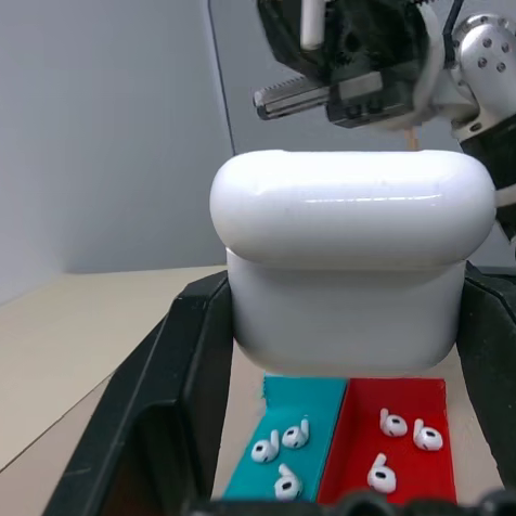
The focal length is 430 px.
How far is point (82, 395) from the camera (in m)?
0.415
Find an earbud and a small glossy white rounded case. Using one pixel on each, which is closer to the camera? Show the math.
Earbud: pixel (265, 450), depth ~ 29.2 cm
Small glossy white rounded case: pixel (349, 244), depth ~ 7.4 cm
Comparison: 7.4 < 29.2
Answer: small glossy white rounded case
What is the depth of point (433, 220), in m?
0.071
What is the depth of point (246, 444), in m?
0.313
